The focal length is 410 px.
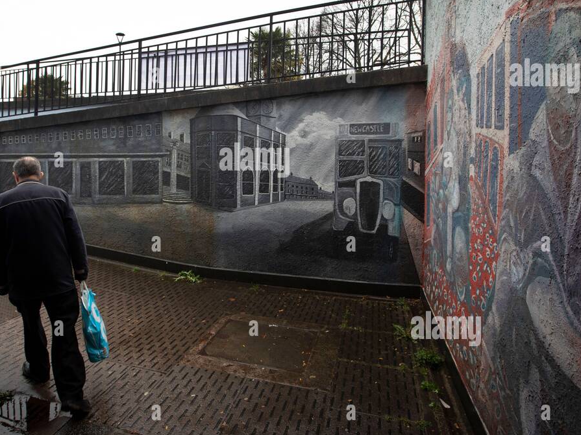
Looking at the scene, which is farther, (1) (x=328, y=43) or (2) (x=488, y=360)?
(1) (x=328, y=43)

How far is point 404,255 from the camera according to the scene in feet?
20.9

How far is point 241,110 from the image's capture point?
22.3 ft

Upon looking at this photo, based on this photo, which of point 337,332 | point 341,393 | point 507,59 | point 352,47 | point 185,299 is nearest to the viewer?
point 507,59

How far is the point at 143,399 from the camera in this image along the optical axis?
3454mm

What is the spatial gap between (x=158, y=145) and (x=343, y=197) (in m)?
3.54

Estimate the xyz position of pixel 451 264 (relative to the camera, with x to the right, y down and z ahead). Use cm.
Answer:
(158, 46, 429)

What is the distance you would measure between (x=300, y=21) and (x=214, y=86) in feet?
6.50

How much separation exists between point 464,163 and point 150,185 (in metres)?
5.59

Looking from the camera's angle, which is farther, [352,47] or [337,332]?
[352,47]

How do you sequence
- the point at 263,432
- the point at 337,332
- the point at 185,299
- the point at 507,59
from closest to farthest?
1. the point at 507,59
2. the point at 263,432
3. the point at 337,332
4. the point at 185,299

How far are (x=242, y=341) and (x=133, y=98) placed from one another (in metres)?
6.95

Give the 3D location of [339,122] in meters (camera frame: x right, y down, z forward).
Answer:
(0.74, -1.48, 6.41)

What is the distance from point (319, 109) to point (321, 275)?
8.66 feet

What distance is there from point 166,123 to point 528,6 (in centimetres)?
615

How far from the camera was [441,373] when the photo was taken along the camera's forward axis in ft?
13.8

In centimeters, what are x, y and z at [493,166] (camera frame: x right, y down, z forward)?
(137, -36, 293)

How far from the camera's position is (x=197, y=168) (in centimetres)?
712

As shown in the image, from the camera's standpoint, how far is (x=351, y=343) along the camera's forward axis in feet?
15.7

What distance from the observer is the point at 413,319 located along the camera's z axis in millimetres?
5316

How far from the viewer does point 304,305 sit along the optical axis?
6.04 m

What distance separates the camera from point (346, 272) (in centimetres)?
660

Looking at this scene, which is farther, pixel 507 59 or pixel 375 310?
pixel 375 310
